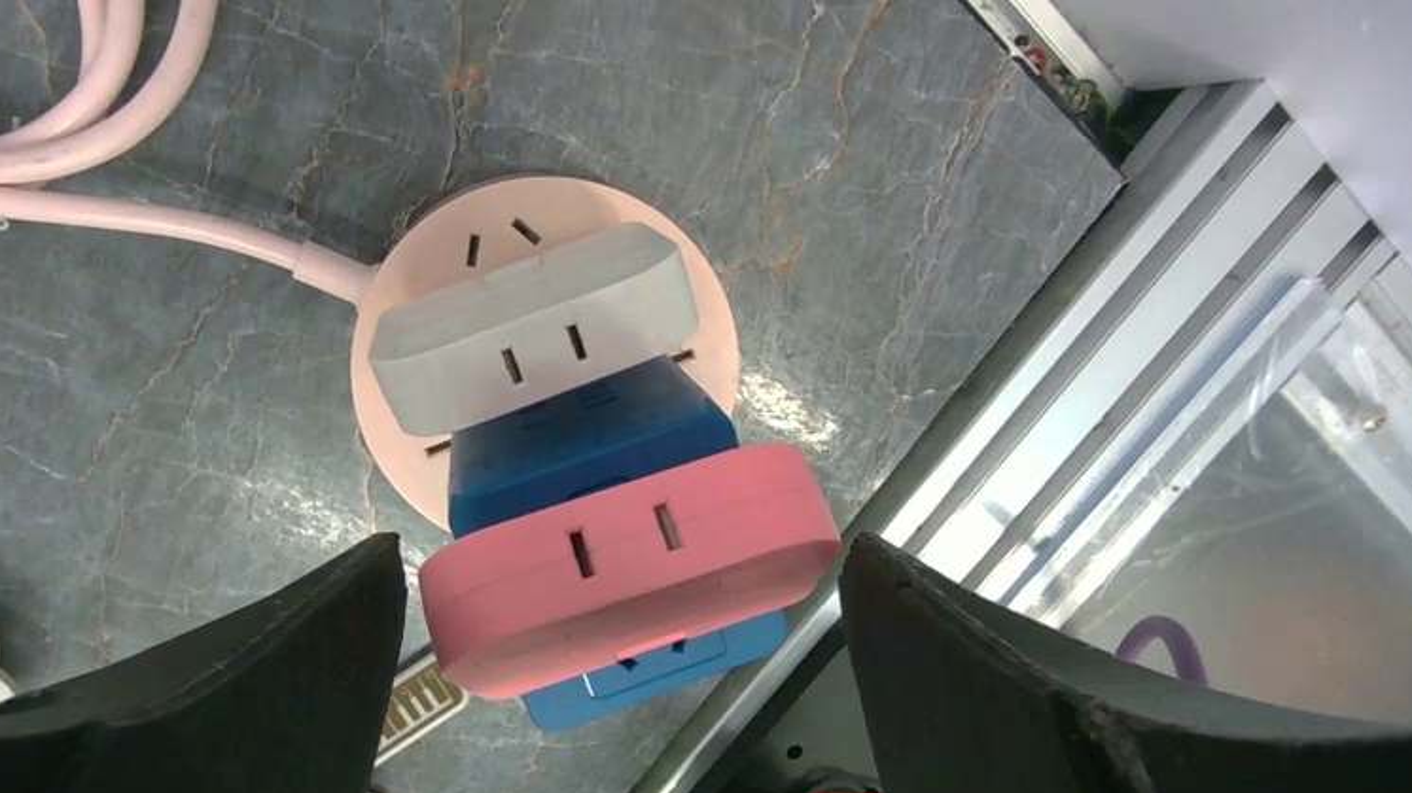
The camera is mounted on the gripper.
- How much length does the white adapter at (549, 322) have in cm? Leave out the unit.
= 6.1
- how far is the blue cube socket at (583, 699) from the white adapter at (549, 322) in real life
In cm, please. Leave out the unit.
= 7.7
